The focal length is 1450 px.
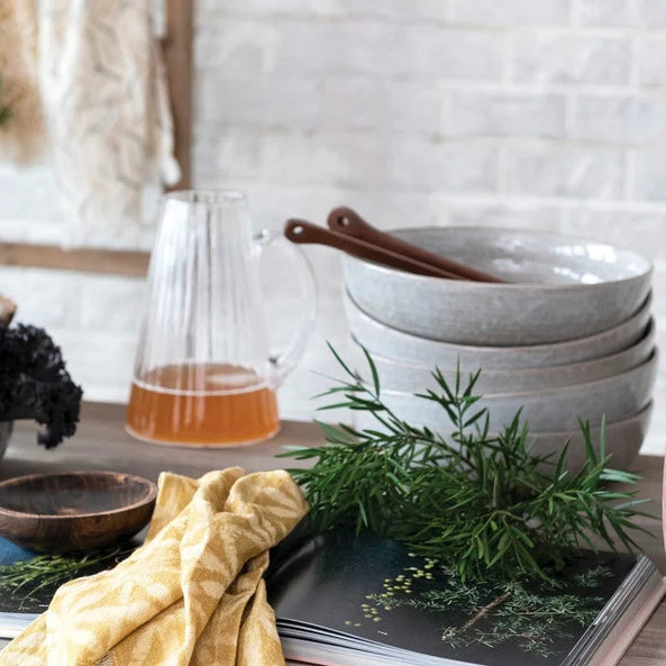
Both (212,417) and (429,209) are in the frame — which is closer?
(212,417)

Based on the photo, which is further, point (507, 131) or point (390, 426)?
point (507, 131)

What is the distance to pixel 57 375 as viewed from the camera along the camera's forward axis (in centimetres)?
105

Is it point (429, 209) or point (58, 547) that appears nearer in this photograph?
point (58, 547)

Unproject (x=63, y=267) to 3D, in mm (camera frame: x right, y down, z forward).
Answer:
(-451, -109, 2402)

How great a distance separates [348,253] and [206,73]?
133cm

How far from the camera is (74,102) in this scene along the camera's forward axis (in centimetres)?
221

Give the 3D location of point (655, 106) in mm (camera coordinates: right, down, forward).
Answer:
(484, -342, 2225)

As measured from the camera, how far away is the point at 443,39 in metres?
2.26

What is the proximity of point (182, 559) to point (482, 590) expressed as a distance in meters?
0.18

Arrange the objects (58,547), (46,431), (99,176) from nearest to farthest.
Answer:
(58,547) < (46,431) < (99,176)

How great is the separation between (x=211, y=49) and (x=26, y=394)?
4.56ft

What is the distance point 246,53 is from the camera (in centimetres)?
231

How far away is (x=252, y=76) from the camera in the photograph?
7.60 feet

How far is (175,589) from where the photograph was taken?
2.47ft

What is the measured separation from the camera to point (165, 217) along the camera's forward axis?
1156mm

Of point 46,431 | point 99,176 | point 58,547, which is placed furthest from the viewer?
point 99,176

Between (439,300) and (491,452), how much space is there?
11 centimetres

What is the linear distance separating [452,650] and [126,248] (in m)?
1.71

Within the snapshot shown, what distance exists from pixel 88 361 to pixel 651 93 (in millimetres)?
1013

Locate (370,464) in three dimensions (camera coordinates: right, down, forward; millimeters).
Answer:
(23, 83, 925)

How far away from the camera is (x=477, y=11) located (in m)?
2.24

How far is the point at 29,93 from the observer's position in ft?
7.41
